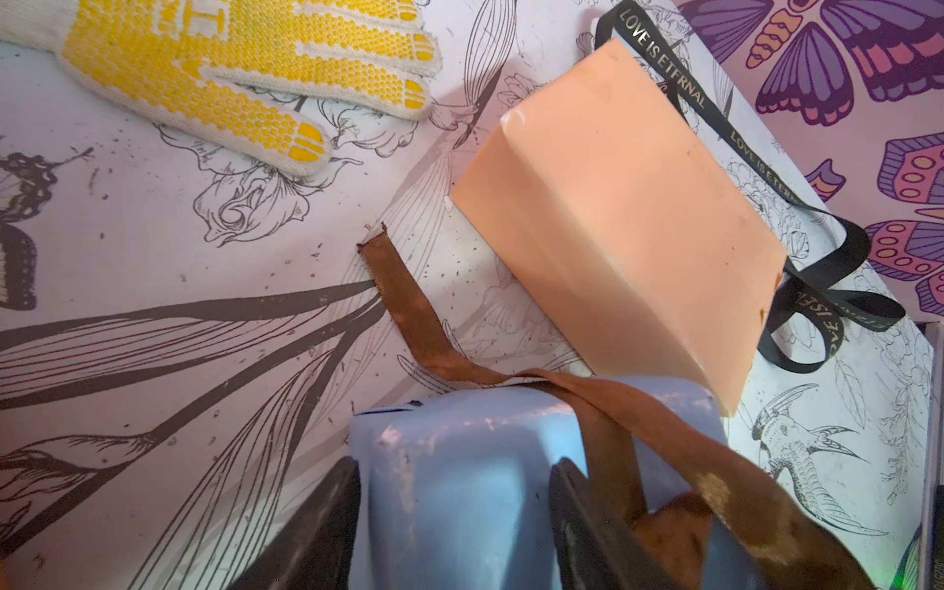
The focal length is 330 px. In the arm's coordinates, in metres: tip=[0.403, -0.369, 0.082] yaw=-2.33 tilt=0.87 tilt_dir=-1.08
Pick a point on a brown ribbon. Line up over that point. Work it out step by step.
Brown ribbon: pixel (801, 558)
Going straight down, the gripper lands at: (456, 477)
Offset right in the picture: about 0.071 m
Offset up in the picture: about -0.014 m
Picture right, in the arm's axes = (cos(yaw), sin(yaw)) = (cos(-2.33), sin(-2.33)) = (-0.688, -0.725)
Picture up, in the arm's axes = (-sin(yaw), cos(yaw)) = (0.725, -0.688)
Move = offset right * picture right + offset up * picture up = 0.071 * (-0.688, -0.725) + (-0.014) * (0.725, -0.688) = (-0.059, -0.042) m
New position = tip + move = (0.403, -0.369) + (-0.059, -0.042) = (0.344, -0.411) m
Length of the move = sqrt((-0.059)^2 + (-0.042)^2) = 0.072 m
Lined up before moving (within 0.02 m)? 0.072 >= 0.02, so no
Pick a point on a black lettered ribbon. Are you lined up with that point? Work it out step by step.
Black lettered ribbon: pixel (804, 296)
Going straight down, the gripper lands at: (456, 477)
Offset right in the picture: about 0.347 m
Offset up in the picture: about 0.107 m
Picture right, in the arm's axes = (cos(yaw), sin(yaw)) = (cos(-2.33), sin(-2.33)) = (-0.688, -0.725)
Picture up, in the arm's axes = (-sin(yaw), cos(yaw)) = (0.725, -0.688)
Move = offset right * picture right + offset up * picture up = 0.347 * (-0.688, -0.725) + 0.107 * (0.725, -0.688) = (-0.161, -0.325) m
New position = tip + move = (0.403, -0.369) + (-0.161, -0.325) = (0.242, -0.694) m
Length of the move = sqrt((-0.161)^2 + (-0.325)^2) = 0.363 m
Lined up (within 0.02 m)? 0.363 >= 0.02, so no
